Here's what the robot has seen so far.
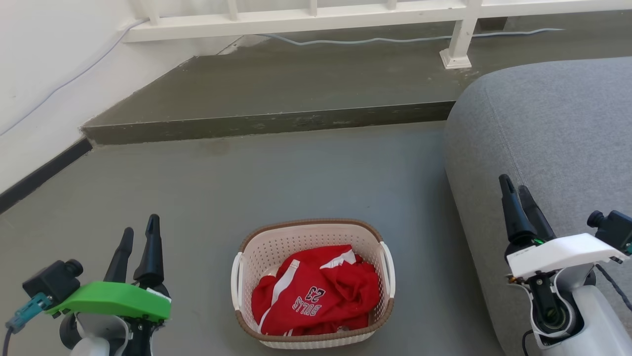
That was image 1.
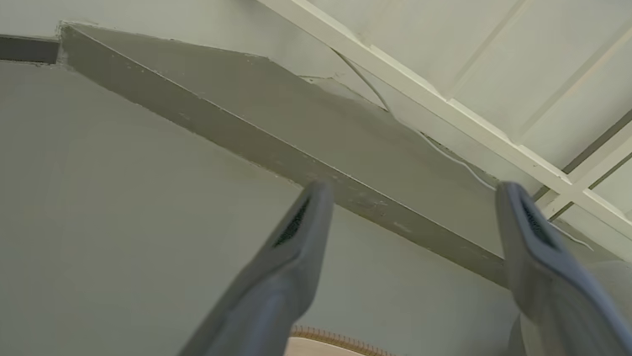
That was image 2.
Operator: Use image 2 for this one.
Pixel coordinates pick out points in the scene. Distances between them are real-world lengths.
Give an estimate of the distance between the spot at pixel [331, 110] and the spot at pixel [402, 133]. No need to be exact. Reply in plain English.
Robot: It's about 200 millimeters.
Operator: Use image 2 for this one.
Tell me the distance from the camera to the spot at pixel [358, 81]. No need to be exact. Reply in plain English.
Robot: 1002 millimeters from the camera.
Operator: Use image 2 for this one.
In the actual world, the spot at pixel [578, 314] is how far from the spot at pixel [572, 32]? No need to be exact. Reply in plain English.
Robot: They're about 1024 millimeters apart.
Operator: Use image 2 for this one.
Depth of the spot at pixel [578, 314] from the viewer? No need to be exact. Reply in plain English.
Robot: Approximately 71 millimeters.
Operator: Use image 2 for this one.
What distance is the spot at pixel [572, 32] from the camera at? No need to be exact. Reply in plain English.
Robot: Roughly 857 millimeters from the viewpoint.
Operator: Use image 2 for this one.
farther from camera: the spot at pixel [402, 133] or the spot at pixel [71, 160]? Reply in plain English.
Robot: The spot at pixel [402, 133] is farther.
